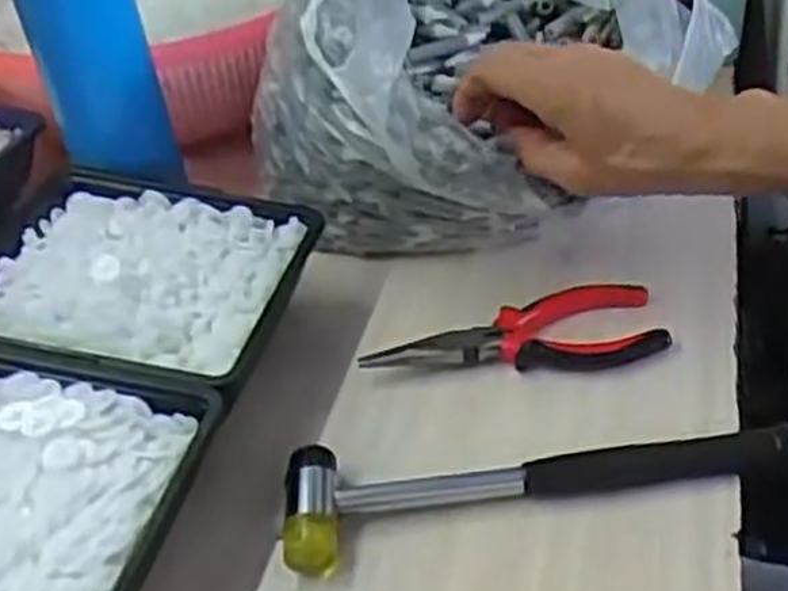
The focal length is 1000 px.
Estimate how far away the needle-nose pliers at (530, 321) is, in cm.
53.9
